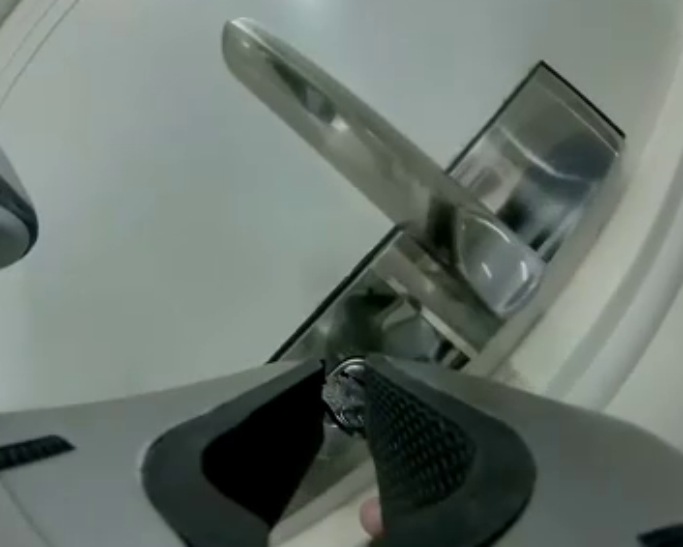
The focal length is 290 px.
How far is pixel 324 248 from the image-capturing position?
0.474 feet

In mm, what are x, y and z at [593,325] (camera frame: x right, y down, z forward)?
(108, 27, 105)

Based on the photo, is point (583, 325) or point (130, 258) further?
point (130, 258)

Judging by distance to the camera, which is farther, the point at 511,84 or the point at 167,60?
the point at 167,60

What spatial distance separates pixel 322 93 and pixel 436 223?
0.166 ft

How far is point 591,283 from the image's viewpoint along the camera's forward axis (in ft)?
0.376

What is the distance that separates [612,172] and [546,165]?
0.144 ft

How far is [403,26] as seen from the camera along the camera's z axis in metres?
0.134

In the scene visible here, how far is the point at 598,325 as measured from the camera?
104mm

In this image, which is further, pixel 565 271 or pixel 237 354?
pixel 237 354

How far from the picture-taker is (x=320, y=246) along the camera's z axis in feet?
0.475

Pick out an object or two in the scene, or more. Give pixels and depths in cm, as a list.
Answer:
- door handle (345, 142): 7.9 cm

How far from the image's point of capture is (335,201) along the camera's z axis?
14.3 cm

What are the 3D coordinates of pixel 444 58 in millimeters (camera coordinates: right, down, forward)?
(59, -120, 133)

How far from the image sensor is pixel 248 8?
0.478ft

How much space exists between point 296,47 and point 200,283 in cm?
15.1

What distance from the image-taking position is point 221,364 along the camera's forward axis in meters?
0.152
